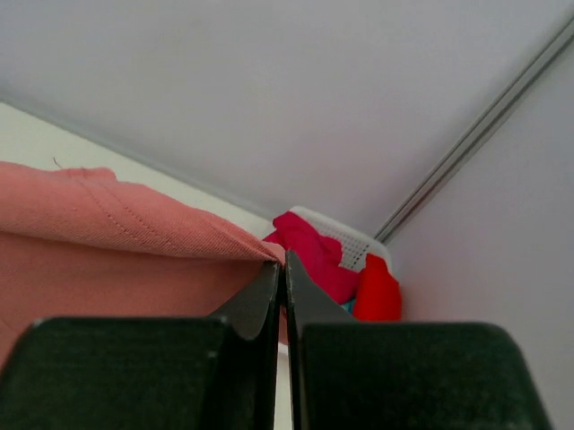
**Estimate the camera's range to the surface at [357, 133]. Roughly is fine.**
The surface at [357, 133] sits about 29 inches away.

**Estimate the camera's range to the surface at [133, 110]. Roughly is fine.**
The surface at [133, 110] sits about 31 inches away.

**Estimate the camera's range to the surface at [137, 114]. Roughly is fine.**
The surface at [137, 114] sits about 31 inches away.

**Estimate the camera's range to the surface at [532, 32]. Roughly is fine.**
The surface at [532, 32] sits about 22 inches away.

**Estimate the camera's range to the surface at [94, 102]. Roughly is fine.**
The surface at [94, 102] sits about 31 inches away.

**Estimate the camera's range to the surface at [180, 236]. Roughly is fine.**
The surface at [180, 236] sits about 5 inches away.

